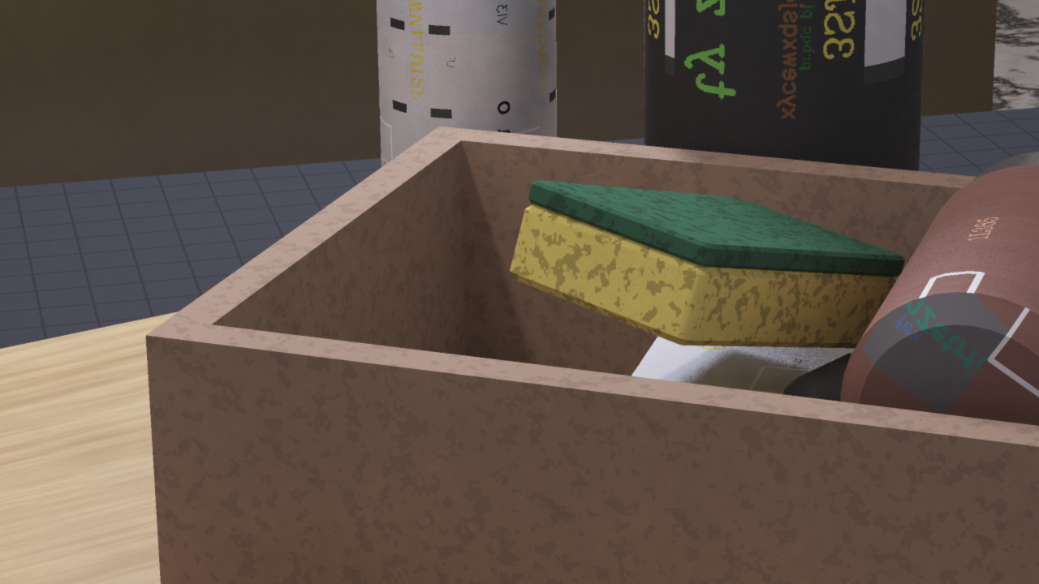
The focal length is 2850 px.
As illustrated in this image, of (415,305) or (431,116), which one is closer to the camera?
(415,305)

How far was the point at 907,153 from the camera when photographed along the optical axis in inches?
35.16

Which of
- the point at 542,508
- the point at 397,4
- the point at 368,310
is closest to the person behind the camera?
the point at 542,508

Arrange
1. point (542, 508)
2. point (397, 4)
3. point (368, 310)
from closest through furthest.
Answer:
point (542, 508) < point (368, 310) < point (397, 4)

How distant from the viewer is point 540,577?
711 millimetres

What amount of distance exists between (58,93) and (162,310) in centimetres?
28.8

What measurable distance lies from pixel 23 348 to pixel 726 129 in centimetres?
24.4

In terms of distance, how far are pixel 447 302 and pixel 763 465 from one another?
0.233 meters

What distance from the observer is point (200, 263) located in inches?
39.92

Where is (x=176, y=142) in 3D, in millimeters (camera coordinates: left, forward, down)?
(150, 1249, -66)

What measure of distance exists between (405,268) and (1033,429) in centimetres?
25.2

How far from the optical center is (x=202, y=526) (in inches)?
29.20

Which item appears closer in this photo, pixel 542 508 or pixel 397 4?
pixel 542 508

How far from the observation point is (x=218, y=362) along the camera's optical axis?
724mm

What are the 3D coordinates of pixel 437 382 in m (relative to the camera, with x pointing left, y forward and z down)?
(0.020, 0.703, 0.022)

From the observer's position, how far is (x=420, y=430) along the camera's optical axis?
0.709 meters

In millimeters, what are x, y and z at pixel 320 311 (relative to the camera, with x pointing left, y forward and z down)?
(56, 801, 5)

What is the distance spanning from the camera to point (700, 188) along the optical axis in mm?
867

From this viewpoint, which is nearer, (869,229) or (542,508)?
(542,508)

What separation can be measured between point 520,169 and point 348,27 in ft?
1.244

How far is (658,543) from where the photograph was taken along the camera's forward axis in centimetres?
69.6

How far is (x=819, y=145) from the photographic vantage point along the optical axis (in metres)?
0.871

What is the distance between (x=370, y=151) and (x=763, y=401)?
0.609 m
